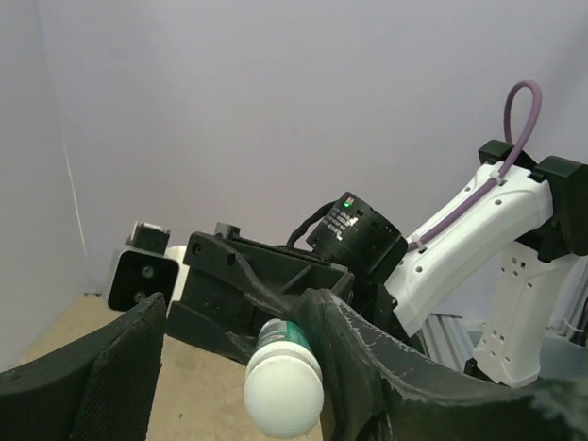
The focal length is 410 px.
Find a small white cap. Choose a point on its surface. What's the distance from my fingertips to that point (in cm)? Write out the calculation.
Where the fingertips would meet: at (243, 297), depth ≈ 14.8 cm
Small white cap: at (282, 384), depth ≈ 8.6 cm
Forward = object depth − fingertip depth = 8.6 − 14.8 = -6.2 cm
Right of the fingertips ≈ 1.2 cm
Down from the fingertips ≈ 0.9 cm
Distance = √(forward² + right² + down²) = √((-6.2)² + 1.2² + 0.9²) = 6.4 cm
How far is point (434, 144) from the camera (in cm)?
70.1
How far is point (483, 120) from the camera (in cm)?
67.3
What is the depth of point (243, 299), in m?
0.24
